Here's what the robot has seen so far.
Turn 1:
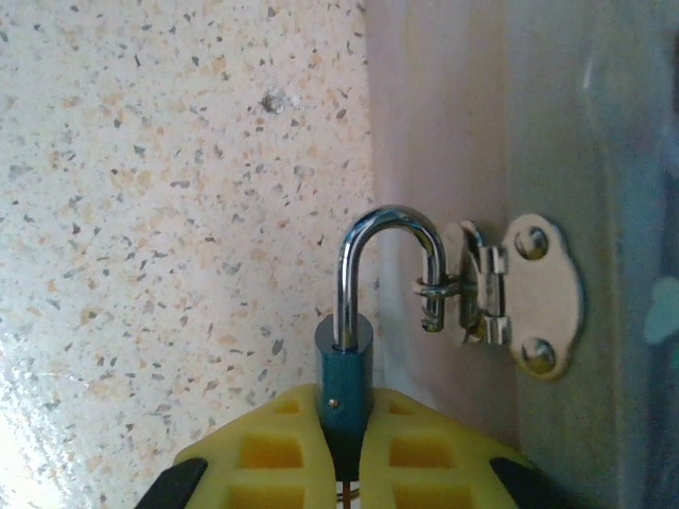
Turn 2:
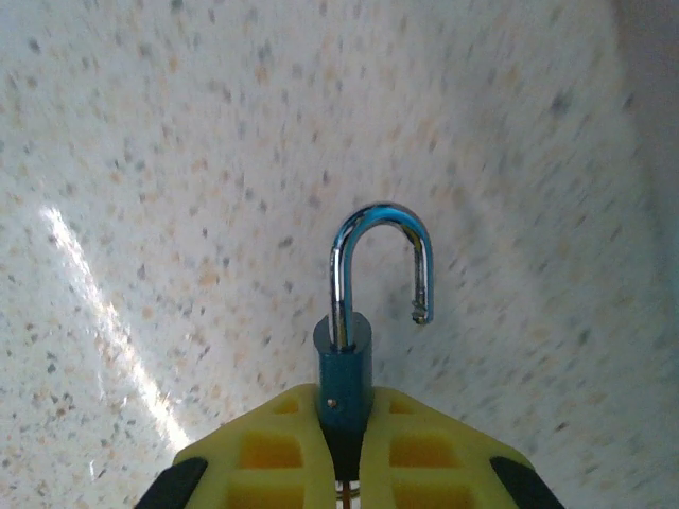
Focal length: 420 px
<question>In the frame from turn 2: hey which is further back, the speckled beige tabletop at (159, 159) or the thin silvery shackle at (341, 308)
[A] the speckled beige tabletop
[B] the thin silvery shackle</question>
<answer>A</answer>
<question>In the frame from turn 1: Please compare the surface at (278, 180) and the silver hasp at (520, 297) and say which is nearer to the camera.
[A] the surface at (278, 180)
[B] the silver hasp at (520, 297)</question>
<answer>B</answer>
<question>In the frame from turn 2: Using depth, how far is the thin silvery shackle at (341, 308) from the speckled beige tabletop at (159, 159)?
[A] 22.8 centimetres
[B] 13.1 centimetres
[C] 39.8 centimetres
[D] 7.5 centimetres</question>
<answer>D</answer>
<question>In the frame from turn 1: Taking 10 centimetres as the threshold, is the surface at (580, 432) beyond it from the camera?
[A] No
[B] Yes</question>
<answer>A</answer>
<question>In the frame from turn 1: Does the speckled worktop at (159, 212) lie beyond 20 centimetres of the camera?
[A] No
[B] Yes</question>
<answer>A</answer>
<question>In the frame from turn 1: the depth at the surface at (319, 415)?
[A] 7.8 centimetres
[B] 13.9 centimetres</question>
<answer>A</answer>
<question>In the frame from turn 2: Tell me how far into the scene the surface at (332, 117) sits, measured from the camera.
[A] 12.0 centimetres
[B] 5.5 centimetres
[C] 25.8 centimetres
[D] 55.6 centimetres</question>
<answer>A</answer>
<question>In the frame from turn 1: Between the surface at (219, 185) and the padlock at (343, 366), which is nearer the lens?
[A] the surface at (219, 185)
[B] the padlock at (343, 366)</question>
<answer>B</answer>
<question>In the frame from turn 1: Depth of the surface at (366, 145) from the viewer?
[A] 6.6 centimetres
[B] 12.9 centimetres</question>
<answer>B</answer>
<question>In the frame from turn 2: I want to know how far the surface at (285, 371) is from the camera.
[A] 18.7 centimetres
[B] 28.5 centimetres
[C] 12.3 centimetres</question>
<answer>C</answer>
